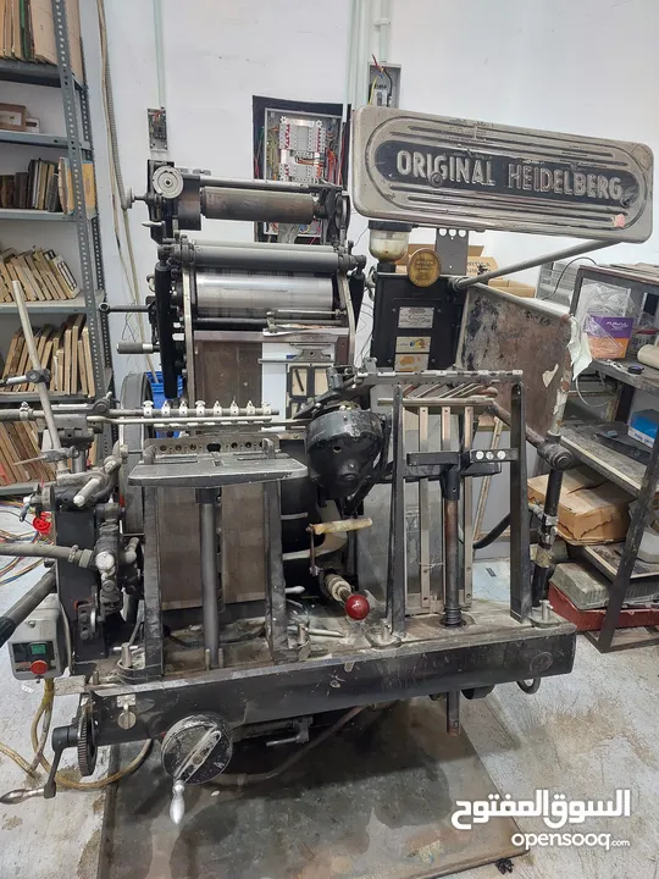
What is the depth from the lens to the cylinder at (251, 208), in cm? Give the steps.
Edges: (201, 202), (314, 209)
True size parallel to the image plane ≈ 31.1 cm
Size in pixels = √((314 − 201)² + (209 − 202)²) = 113 px
Focal length ≈ 580 px
Depth = focal length × true size ÷ size in pixels = 580 × 31.1 ÷ 113 = 159.6 cm
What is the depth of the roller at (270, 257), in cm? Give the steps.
Edges: (182, 255), (339, 261)
True size parallel to the image plane ≈ 39.6 cm
Size in pixels = √((339 − 182)² + (261 − 255)²) = 157 px
Depth = focal length × true size ÷ size in pixels = 580 × 39.6 ÷ 157 = 146.3 cm
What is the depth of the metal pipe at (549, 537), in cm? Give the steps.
Edges: (555, 469), (537, 605)
True size parallel to the image plane ≈ 33.9 cm
Size in pixels = √((555 − 537)² + (605 − 469)²) = 137 px
Depth = focal length × true size ÷ size in pixels = 580 × 33.9 ÷ 137 = 143.5 cm
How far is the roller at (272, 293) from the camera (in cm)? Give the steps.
Edges: (195, 295), (333, 299)
True size parallel to the image plane ≈ 36.2 cm
Size in pixels = √((333 − 195)² + (299 − 295)²) = 138 px
Depth = focal length × true size ÷ size in pixels = 580 × 36.2 ÷ 138 = 152.1 cm
